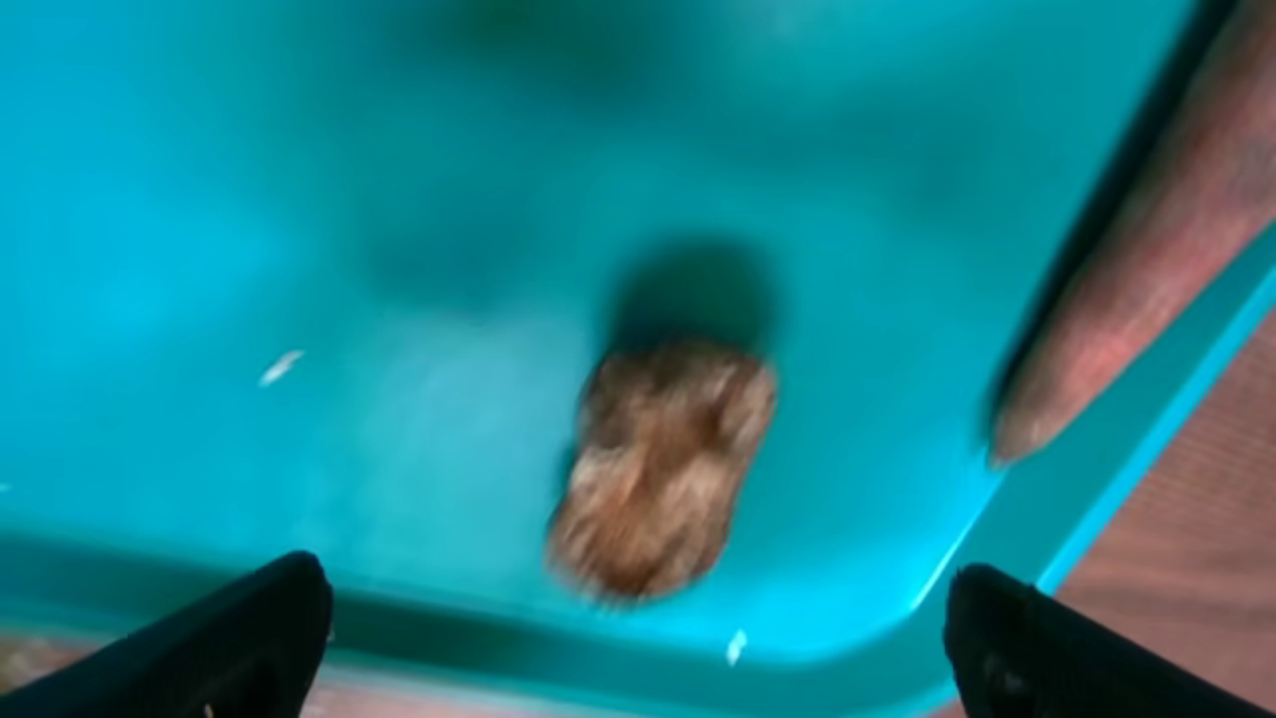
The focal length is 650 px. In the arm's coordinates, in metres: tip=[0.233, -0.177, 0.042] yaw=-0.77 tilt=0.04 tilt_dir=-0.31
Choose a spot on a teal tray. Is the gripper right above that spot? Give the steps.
Teal tray: pixel (423, 188)
Going straight down, the gripper lands at: (630, 485)
Error right in the picture ~ -0.038 m
Error up in the picture ~ 0.049 m
Picture right, in the arm's axes = (cos(yaw), sin(yaw)) = (cos(-0.77), sin(-0.77)) = (0.718, -0.696)
Picture up, in the arm's axes = (-sin(yaw), cos(yaw)) = (0.696, 0.718)
Move = error right * picture right + error up * picture up = -0.038 * (0.718, -0.696) + 0.049 * (0.696, 0.718) = (0.007, 0.062) m
Target = tip + move = (0.233, -0.177) + (0.007, 0.062) = (0.240, -0.115) m
Distance to move = sqrt(0.007**2 + 0.062**2) = 0.062 m
Lined up (within 0.02 m)? 0.062 >= 0.02, so no
